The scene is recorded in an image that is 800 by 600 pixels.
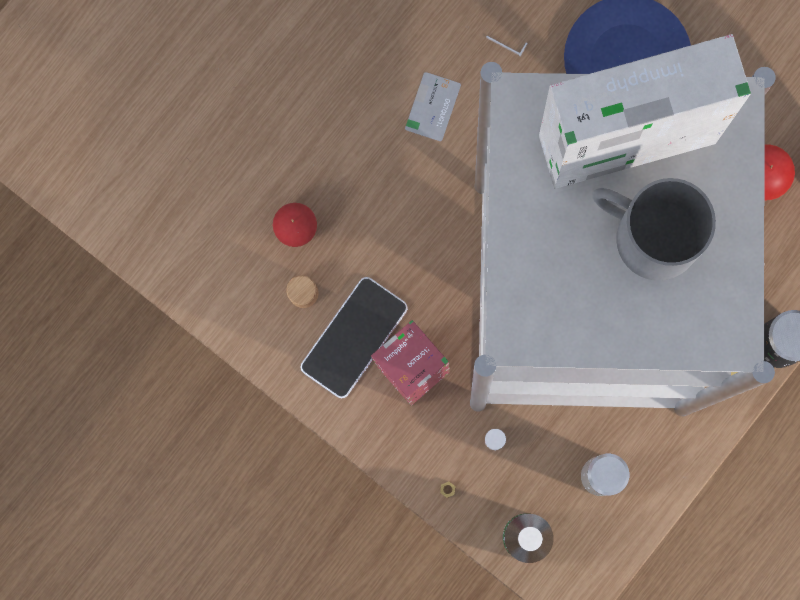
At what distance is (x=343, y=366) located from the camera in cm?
243.0

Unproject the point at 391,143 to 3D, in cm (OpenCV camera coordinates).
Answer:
(-1.2, -21.5, 247.2)

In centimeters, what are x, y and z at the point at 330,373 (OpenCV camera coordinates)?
(-9.4, 9.9, 243.0)

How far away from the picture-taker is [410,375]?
2.252 metres

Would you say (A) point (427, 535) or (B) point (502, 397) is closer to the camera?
(B) point (502, 397)

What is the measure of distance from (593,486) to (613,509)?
0.458 ft

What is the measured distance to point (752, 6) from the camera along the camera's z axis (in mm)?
2478

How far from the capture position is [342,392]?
2426 mm

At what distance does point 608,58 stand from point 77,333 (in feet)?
3.895

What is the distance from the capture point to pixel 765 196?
7.871ft

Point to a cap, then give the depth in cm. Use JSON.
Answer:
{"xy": [495, 439], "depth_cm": 239.5}

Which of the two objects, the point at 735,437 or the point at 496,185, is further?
the point at 735,437

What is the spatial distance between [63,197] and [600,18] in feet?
2.560

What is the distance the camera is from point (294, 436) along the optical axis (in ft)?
10.357

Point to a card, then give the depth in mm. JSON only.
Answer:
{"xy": [433, 106], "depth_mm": 2475}

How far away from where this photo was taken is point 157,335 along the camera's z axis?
10.450ft

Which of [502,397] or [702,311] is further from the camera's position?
[502,397]

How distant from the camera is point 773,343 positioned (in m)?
2.303

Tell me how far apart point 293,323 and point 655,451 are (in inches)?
20.43
